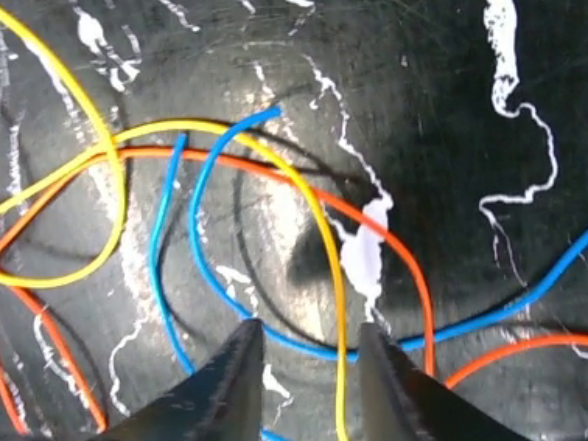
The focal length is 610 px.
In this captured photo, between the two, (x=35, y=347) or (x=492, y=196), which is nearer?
(x=492, y=196)

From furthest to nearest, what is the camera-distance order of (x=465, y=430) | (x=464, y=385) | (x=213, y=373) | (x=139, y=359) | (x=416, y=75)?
(x=139, y=359) > (x=464, y=385) > (x=416, y=75) > (x=213, y=373) > (x=465, y=430)

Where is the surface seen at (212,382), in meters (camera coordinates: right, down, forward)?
(-0.013, 0.027, 0.100)

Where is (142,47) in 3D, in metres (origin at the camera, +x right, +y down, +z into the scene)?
(-0.036, -0.041, 0.147)

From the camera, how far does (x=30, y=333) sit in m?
0.199

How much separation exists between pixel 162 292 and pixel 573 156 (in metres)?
0.113

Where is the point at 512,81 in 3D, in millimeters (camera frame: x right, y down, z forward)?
(45, -29, 125)

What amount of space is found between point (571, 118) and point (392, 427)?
0.258 feet

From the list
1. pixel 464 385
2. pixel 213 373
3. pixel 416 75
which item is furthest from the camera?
pixel 464 385

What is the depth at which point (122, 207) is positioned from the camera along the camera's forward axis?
165 mm

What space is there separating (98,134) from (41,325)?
73 mm

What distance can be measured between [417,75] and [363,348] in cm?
5.9

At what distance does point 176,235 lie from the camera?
0.545 feet

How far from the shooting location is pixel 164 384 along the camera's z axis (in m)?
0.191

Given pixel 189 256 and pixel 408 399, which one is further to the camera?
pixel 189 256

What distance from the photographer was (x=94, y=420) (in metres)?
0.207

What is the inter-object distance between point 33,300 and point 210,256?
65 millimetres

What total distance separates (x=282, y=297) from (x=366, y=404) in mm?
49

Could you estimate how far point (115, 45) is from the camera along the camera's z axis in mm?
149

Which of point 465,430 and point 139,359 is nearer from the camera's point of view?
point 465,430

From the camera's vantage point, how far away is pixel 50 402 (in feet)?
0.690

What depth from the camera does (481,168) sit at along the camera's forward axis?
5.29 inches

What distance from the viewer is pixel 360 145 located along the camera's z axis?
5.53 inches
